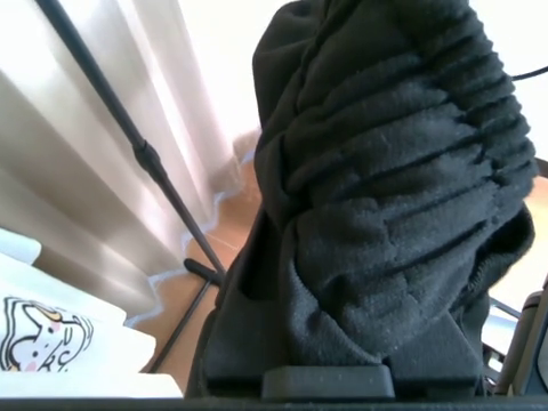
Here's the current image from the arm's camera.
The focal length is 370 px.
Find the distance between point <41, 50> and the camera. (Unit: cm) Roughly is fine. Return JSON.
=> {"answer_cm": 63}
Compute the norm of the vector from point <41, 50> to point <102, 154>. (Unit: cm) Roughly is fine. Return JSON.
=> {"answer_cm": 25}
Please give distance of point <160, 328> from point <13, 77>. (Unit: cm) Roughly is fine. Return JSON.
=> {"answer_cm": 92}
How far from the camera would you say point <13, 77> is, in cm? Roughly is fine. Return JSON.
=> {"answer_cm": 58}
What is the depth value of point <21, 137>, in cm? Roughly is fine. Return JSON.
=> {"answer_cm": 65}
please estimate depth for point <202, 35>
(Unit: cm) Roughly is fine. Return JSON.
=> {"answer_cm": 96}
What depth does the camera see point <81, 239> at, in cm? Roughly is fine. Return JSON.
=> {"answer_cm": 91}
